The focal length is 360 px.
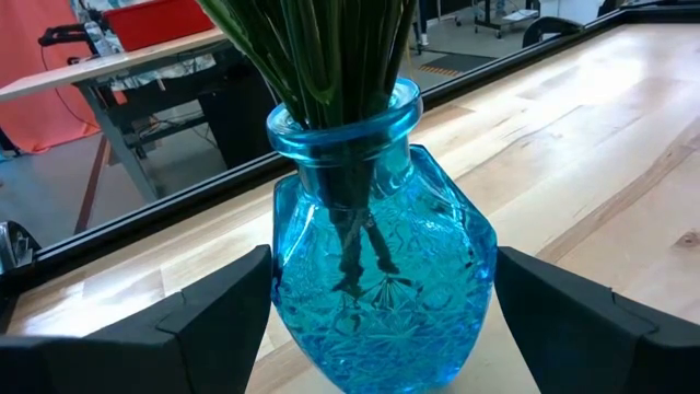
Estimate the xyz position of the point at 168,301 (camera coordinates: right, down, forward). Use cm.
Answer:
(-3.6, 2.0, 7.0)

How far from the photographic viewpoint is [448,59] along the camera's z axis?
355.8 centimetres

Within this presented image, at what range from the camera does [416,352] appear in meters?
0.110

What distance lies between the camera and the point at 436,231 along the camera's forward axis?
96 millimetres

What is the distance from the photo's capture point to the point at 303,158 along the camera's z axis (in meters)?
0.088

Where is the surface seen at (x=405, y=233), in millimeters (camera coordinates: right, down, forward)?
(14, 9, 95)

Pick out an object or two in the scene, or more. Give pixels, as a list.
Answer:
- blue glass vase (382, 296)

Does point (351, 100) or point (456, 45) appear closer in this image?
point (351, 100)

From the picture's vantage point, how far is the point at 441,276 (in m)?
0.097

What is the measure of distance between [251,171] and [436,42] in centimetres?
448.3

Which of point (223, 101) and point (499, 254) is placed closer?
point (499, 254)

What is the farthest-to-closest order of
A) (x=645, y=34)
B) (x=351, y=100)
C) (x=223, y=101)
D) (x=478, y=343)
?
(x=223, y=101), (x=645, y=34), (x=478, y=343), (x=351, y=100)

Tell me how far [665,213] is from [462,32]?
15.930 feet

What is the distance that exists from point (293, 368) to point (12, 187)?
4.108 meters

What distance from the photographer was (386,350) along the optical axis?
10.7 cm

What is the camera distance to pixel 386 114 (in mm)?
85

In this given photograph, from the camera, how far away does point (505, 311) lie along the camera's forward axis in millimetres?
98

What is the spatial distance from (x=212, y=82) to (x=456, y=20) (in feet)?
13.655
